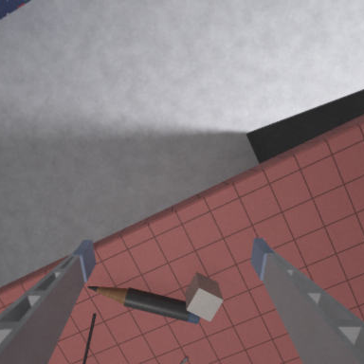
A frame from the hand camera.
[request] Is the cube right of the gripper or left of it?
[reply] right
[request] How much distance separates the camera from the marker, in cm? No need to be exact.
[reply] 18 centimetres
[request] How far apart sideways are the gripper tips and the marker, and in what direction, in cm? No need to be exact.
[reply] left by 2 centimetres
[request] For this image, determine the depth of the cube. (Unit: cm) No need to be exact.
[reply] 17 centimetres
